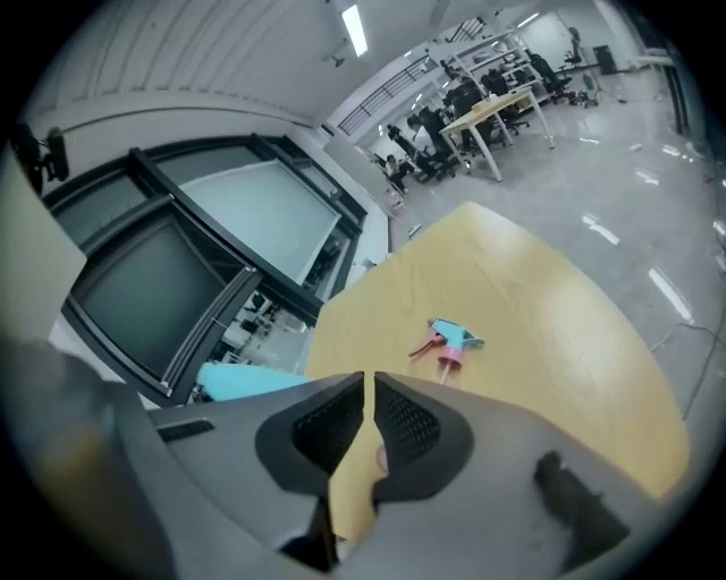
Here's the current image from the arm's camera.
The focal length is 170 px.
1. How far does the camera sit from pixel (389, 229), in meters?
2.88 m
2. Guess how far pixel (320, 160) is from the lens. Use meters.
2.62 m
3. Depth reading at pixel (372, 263), in meters?
1.46 m
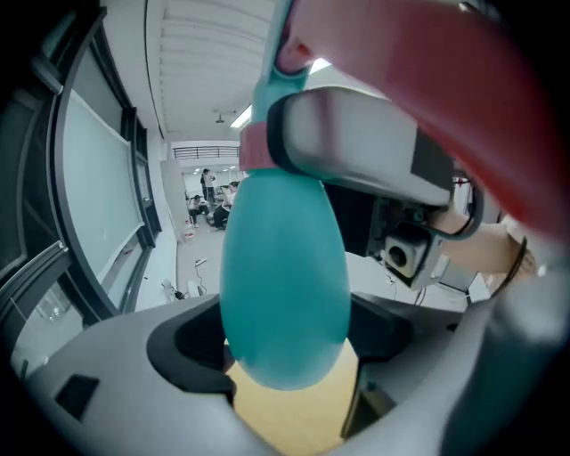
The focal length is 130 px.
4. How far does the camera sit from pixel (173, 243), in meters?
2.22 m
5. Guess how far pixel (230, 118) is from the lens. Use meters.
2.72 m
6. Depth reading at pixel (291, 262), in meters?
0.06 m
